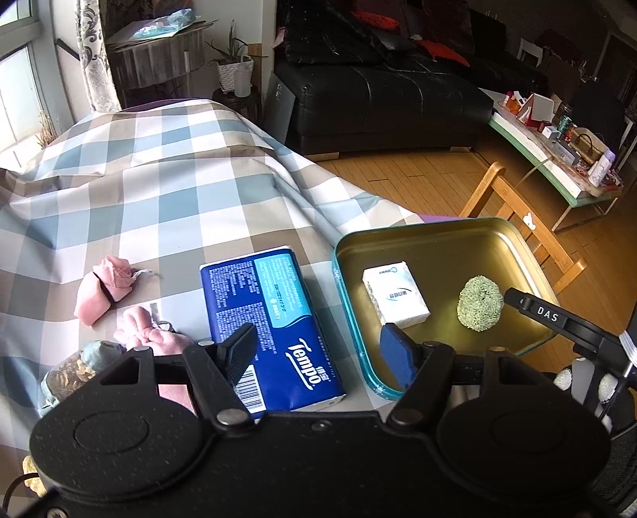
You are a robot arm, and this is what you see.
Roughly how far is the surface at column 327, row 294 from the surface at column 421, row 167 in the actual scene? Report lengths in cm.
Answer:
105.4 cm.
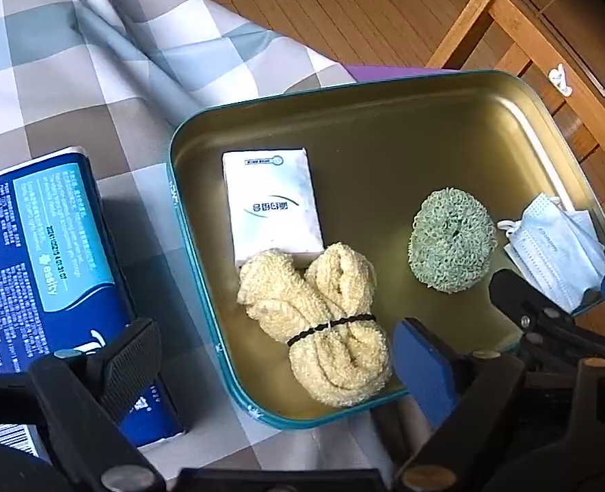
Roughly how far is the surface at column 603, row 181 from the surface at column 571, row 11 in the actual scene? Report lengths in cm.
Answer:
62.1 cm.
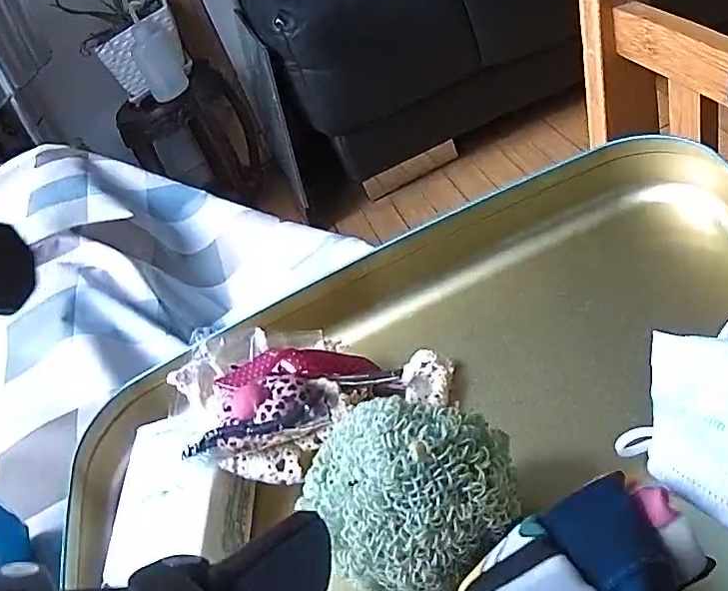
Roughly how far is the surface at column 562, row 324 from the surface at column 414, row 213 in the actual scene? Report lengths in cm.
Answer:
80.4 cm.
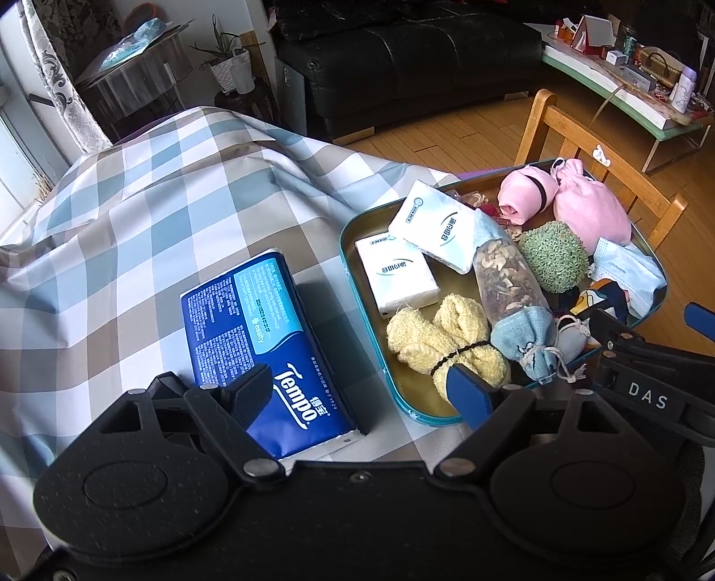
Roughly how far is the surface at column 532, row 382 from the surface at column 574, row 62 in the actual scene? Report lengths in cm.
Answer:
130.9 cm.
